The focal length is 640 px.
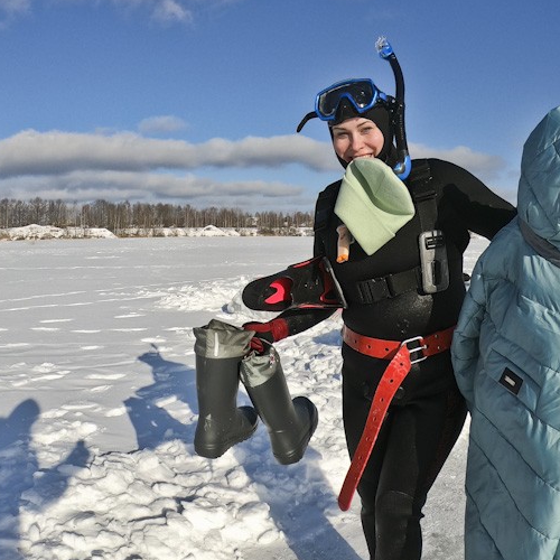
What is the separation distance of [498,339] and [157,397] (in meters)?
3.86

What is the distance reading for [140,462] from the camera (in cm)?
371

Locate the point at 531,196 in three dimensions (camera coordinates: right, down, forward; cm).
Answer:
(74, -24, 192)

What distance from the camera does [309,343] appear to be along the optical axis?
787 centimetres

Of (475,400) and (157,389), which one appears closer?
(475,400)

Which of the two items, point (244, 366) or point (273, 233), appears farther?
point (273, 233)

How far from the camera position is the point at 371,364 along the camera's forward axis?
2.42 metres

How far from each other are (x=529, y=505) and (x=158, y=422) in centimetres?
333

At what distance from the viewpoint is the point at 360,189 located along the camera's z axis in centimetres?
227

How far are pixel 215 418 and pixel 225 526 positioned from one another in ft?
4.07

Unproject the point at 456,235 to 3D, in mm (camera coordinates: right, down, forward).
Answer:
(658, -161, 2416)

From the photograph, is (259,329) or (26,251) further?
(26,251)

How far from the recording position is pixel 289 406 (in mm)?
2359

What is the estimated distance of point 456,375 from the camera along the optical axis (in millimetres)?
2205

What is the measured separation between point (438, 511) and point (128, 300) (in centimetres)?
968

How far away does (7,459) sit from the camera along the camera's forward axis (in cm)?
383

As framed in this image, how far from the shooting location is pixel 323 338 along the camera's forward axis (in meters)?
8.07

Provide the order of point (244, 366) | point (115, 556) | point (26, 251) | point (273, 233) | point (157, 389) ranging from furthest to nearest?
point (273, 233) → point (26, 251) → point (157, 389) → point (115, 556) → point (244, 366)

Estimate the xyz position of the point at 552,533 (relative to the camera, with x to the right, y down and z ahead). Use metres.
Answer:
(0.77, 0.72, 1.76)

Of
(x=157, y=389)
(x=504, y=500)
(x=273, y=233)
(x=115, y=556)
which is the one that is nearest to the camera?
(x=504, y=500)

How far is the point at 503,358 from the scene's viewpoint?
193 centimetres

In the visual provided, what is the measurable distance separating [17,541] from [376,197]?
2217 millimetres

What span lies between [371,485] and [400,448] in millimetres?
272
